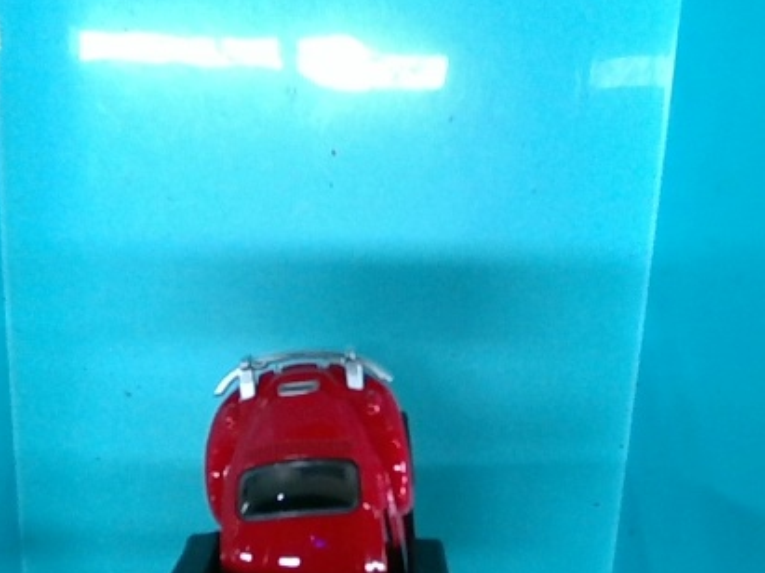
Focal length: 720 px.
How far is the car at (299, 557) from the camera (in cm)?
14.6
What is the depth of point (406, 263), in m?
0.250
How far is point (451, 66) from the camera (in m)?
0.238
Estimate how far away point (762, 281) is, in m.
0.192
